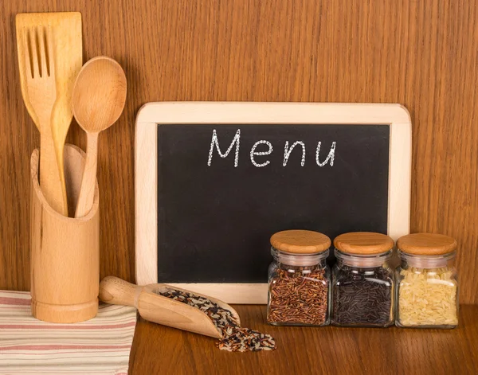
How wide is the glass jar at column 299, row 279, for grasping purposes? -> Roughly 6 cm.
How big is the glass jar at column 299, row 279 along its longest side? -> It measures roughly 9 cm.
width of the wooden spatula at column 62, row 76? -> Just about 5 cm.
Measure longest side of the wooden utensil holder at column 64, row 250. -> Roughly 16 cm at its longest.
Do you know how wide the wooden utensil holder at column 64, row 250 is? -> Somewhere near 6 cm.
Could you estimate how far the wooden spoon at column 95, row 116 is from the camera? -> I'd estimate 102 cm.
